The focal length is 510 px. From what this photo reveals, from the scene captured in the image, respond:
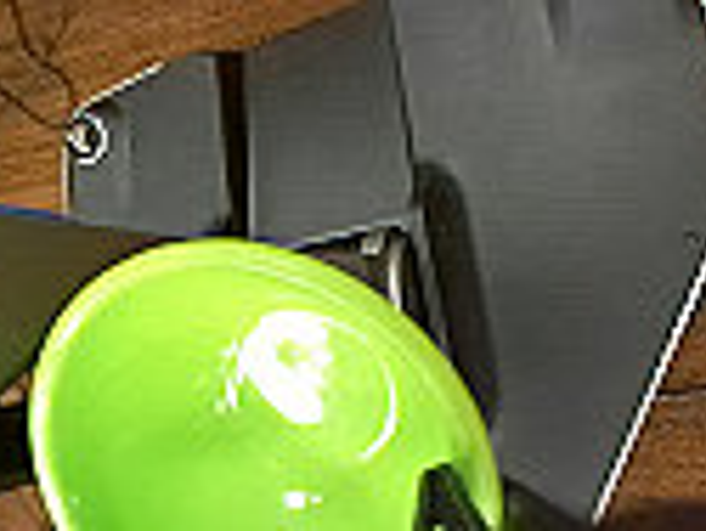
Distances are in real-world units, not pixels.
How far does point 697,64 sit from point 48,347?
1.340 feet

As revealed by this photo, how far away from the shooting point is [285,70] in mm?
545

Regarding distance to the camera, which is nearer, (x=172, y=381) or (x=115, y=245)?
(x=172, y=381)

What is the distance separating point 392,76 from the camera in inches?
18.82

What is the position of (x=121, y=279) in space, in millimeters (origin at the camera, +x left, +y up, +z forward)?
(50, -3, 115)

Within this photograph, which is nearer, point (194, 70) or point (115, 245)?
point (115, 245)

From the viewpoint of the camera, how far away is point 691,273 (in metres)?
0.323

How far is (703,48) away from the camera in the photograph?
337 millimetres

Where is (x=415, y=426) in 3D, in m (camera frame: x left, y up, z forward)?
(-0.017, -0.043, 0.135)

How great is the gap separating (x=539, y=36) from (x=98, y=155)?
0.469 metres

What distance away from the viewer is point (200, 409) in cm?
15.4

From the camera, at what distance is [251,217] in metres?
0.525

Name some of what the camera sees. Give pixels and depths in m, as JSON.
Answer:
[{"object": "green bowl", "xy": [256, 398], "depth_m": 0.155}]

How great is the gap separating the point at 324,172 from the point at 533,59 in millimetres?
213

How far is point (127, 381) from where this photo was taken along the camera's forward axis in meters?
0.141

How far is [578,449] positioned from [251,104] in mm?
454

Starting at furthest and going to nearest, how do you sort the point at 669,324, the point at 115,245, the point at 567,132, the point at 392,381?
the point at 567,132 > the point at 669,324 > the point at 115,245 > the point at 392,381

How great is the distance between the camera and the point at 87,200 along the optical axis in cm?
59.4
